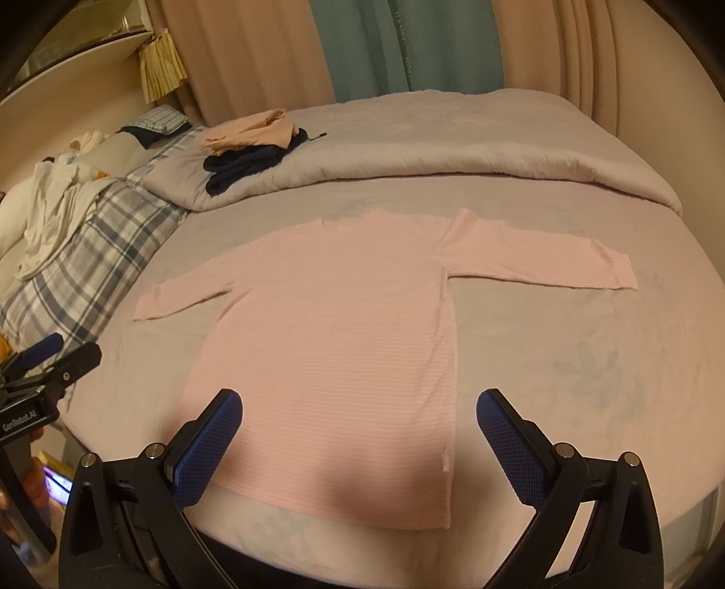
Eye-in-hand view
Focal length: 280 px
Is point [555, 135] set back farther from the camera than point [355, 546]? Return a boolean. True
Report the depth value at point [515, 275]. 35.2 cm.
How far does point [365, 485] lie from the point of view of this shot? 23.1 cm.
At what distance from the camera does point [293, 108] appear? 110.7 cm.
How far away from the viewer does point [442, 132] sit? 60.8 cm.
Depth estimate for point [511, 221], please. 42.8 cm.
